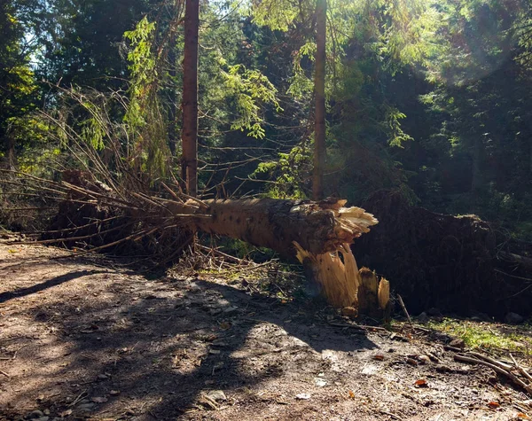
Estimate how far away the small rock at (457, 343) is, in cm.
422.3
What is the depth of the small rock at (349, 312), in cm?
515.2
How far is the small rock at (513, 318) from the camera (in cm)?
725.8
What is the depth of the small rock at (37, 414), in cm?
286.9
